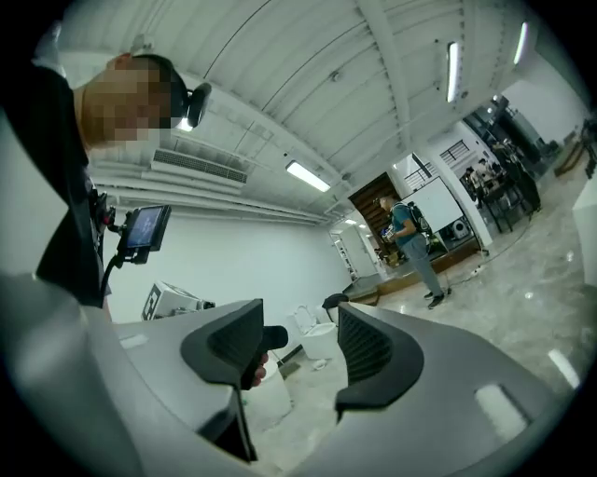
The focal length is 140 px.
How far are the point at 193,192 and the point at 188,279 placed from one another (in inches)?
42.01

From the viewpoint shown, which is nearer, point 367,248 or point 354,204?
point 354,204

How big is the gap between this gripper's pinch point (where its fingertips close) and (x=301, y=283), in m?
2.810

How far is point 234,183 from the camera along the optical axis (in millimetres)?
1761

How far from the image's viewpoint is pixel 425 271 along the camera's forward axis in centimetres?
142.4

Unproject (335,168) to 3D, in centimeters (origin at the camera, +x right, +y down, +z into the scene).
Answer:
(71.5, -131.0, 264.1)

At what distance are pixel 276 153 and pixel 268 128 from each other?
52.2cm

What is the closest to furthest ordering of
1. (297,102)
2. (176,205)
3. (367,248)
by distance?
(297,102)
(176,205)
(367,248)

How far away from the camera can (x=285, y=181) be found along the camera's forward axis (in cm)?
250.5

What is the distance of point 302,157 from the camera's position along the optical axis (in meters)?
2.126

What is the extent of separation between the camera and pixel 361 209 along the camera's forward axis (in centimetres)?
401.4

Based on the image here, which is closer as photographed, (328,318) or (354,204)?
(328,318)

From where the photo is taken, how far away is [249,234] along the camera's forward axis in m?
2.447

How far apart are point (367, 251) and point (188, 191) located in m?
4.833

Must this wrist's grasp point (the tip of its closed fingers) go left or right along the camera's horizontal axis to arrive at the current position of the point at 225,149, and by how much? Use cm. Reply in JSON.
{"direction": "left", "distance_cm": 85.6}

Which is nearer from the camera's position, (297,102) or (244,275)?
(297,102)

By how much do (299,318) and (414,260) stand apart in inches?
66.31

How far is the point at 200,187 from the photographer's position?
5.084ft

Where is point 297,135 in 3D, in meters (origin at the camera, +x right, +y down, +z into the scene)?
(-0.034, -1.351, 1.722)

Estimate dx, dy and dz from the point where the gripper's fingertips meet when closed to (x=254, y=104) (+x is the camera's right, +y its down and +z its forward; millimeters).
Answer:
(-482, -1445, 1068)

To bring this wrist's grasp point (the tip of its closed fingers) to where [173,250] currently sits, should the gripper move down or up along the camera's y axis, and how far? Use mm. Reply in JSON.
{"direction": "down", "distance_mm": 156}

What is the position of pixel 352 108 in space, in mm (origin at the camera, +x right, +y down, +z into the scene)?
(734, -1749, 1526)

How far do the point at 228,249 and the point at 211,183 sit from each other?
975 millimetres

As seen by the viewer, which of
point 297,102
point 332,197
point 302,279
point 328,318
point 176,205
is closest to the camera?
point 297,102

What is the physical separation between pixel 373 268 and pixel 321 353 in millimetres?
3630

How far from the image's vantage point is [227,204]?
1946 millimetres

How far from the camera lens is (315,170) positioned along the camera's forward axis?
98.00 inches
